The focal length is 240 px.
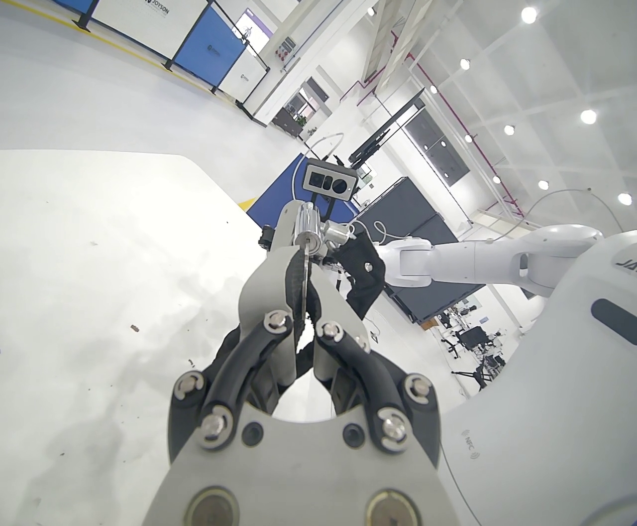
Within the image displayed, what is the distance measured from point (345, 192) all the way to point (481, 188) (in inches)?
300.27

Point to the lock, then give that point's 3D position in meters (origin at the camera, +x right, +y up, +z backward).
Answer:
(310,227), at (0.004, 0.028, -0.169)

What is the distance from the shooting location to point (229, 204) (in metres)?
0.707

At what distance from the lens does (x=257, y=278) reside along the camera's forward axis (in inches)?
4.34

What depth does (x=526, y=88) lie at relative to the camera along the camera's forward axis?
368.2 centimetres

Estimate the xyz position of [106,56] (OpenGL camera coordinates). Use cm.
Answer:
(-195.6, 207.6, -210.4)

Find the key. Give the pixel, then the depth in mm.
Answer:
(306, 274), 125 mm

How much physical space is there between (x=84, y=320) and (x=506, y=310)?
21.472 ft

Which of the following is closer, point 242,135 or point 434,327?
point 242,135

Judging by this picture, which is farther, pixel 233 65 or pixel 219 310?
pixel 233 65

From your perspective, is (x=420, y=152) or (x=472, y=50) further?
(x=420, y=152)

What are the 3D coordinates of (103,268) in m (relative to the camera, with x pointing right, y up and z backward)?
(-0.263, -0.002, -0.301)

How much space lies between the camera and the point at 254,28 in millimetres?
4475

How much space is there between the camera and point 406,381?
73 mm

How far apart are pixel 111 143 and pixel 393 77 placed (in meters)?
7.126

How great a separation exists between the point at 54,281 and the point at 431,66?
7660 millimetres

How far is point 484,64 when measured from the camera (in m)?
4.023

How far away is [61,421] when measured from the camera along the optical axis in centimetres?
18.2

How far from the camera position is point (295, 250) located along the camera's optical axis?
0.415 ft
